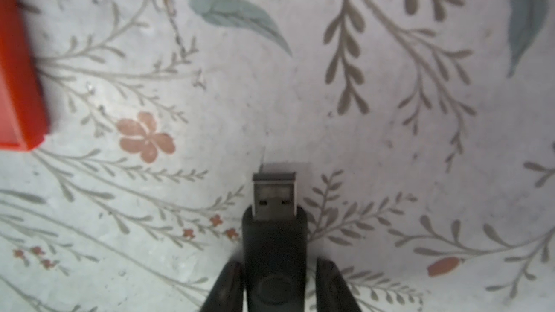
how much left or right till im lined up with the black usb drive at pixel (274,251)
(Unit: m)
left: 0.002 m
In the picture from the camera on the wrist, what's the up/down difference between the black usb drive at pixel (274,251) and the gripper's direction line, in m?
up: 0.016 m
